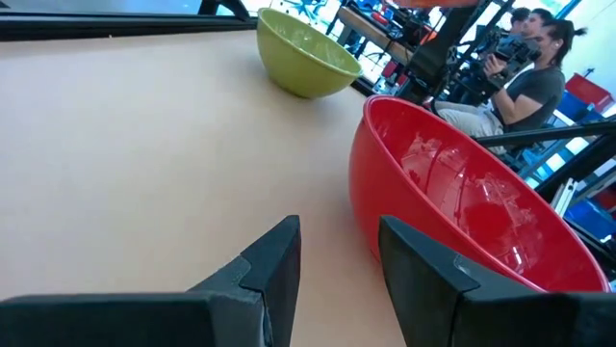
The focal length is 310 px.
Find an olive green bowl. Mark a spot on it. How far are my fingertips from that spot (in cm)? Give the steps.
Where the fingertips would meet: at (339, 231), depth ≈ 11.0 cm
Olive green bowl: at (313, 67), depth ≈ 44.7 cm
Forward = object depth - fingertip depth = 44.7 - 11.0 = 33.7 cm
Right of the fingertips ≈ -0.6 cm
Down from the fingertips ≈ -17.5 cm
Distance = √(forward² + right² + down²) = √(33.7² + (-0.6)² + (-17.5)²) = 38.0 cm
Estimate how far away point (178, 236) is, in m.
0.231
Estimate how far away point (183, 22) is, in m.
0.505
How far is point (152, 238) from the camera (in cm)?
21.8
